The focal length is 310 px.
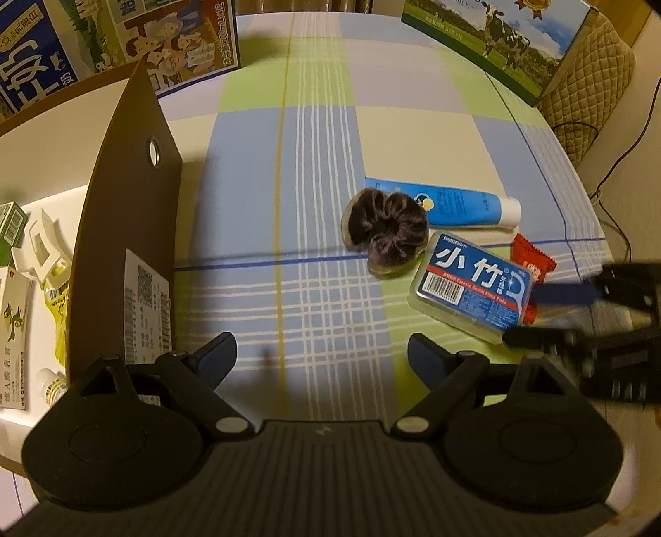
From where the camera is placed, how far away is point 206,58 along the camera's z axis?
0.926 feet

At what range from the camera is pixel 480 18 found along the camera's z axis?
0.300 m

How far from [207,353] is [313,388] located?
10.4cm

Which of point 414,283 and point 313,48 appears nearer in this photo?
point 414,283

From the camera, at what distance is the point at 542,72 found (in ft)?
0.940

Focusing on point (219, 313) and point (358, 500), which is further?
point (219, 313)

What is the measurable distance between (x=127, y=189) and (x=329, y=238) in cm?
14.9

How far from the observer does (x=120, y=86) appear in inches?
6.32

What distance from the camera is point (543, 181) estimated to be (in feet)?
0.925

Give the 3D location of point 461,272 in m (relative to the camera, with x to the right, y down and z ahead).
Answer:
(0.094, 0.007, 0.195)

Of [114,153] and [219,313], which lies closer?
[114,153]

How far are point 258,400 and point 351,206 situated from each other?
0.482 ft

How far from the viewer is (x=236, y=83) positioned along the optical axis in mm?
308

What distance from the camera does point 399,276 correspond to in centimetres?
22.9

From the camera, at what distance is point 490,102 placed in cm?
33.0

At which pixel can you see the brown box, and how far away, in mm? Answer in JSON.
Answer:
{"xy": [124, 231], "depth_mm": 139}

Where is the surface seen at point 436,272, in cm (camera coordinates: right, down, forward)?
(7.7, 0.7, 19.8)

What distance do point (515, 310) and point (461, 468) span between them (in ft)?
0.566
